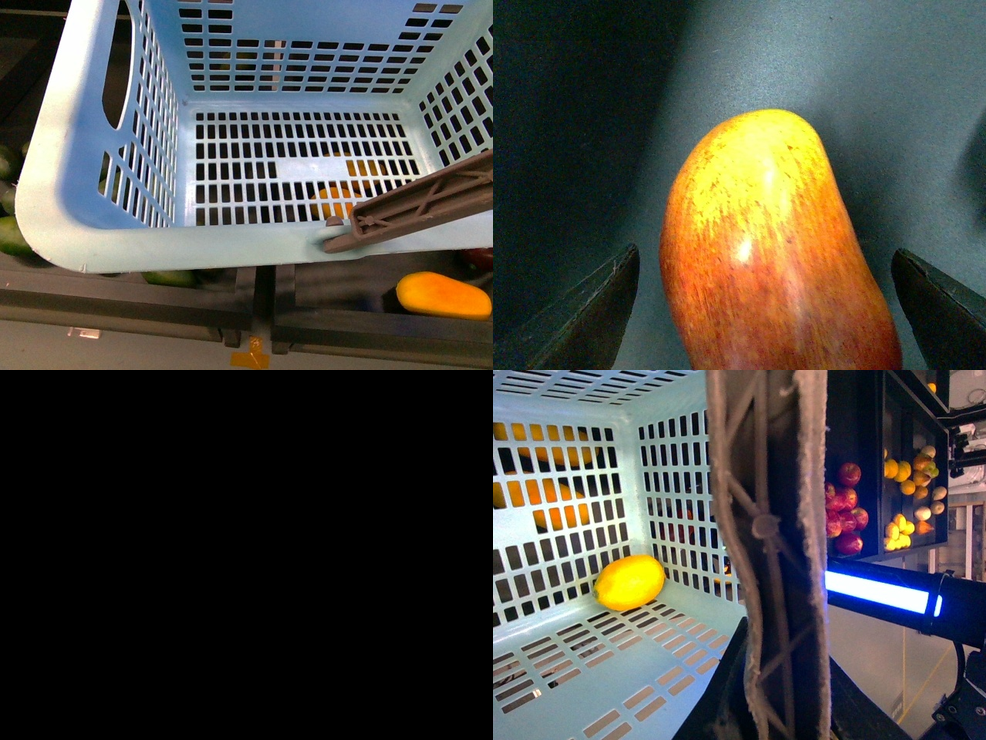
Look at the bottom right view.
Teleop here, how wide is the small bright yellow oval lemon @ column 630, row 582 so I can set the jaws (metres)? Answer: 0.08 metres or so.
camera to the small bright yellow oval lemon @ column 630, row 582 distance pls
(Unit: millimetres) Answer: Around 326 millimetres.
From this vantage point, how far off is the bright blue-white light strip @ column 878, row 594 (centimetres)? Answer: Looks like 29 centimetres.
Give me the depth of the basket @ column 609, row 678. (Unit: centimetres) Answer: Somewhere near 25 centimetres.
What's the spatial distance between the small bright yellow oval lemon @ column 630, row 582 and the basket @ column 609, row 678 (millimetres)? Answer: Looks like 107 millimetres.
